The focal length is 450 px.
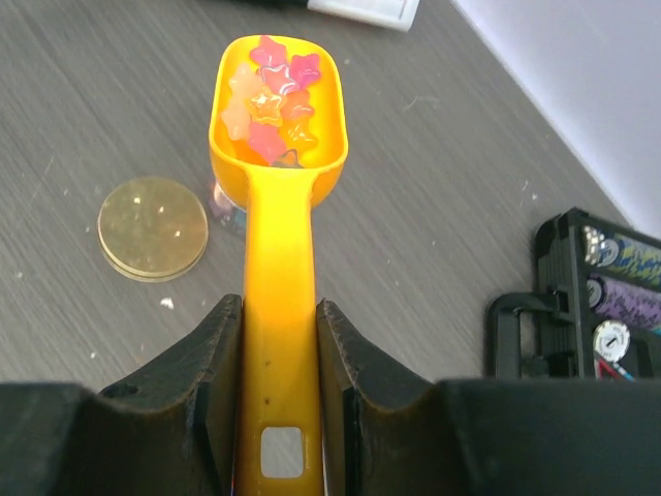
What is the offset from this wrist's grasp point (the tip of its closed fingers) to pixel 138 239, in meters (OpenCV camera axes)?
(-0.129, -0.027, 0.179)

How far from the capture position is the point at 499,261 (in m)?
0.479

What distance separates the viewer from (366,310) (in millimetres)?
398

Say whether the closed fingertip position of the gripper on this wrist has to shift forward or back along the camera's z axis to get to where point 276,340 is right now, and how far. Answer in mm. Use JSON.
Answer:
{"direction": "back", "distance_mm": 26}

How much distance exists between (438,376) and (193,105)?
0.327 m

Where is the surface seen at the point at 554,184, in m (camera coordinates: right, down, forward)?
(0.263, -0.075, 0.554)

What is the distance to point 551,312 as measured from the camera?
1.413 ft

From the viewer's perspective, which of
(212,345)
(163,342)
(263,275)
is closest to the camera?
(212,345)

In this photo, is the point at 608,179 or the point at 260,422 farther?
the point at 608,179

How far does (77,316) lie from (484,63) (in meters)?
0.542

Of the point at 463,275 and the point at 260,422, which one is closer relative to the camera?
the point at 260,422

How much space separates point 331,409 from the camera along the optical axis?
0.301 ft

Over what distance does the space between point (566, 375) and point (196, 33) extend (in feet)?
1.513

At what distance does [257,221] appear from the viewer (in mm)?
144

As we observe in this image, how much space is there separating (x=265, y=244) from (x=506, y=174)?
45.4 centimetres

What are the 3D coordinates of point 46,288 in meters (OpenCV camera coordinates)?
(-0.202, 0.029, 0.300)

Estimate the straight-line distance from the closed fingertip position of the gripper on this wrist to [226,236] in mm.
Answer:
232

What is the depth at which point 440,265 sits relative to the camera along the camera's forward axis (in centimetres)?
44.7

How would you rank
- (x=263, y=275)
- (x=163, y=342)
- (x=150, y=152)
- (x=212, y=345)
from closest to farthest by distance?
(x=212, y=345) < (x=263, y=275) < (x=163, y=342) < (x=150, y=152)

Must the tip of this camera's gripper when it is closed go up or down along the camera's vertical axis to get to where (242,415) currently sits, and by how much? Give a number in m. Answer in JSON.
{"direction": "down", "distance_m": 0.023}

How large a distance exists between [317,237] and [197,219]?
108 mm

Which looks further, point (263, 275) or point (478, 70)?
point (478, 70)

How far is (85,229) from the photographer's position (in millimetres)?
323

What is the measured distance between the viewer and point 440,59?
55.0cm

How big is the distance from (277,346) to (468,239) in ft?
1.267

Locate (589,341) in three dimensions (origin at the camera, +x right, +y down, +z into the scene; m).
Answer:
(0.230, 0.084, 0.418)

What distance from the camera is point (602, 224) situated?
1.557 ft
